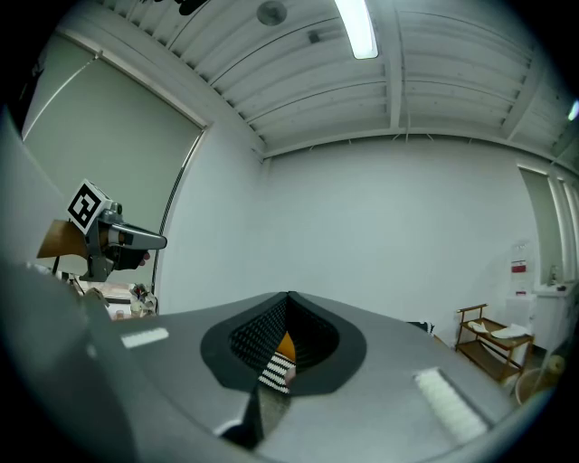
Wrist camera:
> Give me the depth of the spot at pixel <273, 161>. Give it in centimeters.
215.5 cm
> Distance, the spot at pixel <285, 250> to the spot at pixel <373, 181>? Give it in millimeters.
1287 mm
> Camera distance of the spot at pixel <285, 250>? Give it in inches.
64.5 in
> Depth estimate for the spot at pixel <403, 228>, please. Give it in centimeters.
109.4 cm
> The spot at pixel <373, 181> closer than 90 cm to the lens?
nope
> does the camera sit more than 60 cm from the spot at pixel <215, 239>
yep
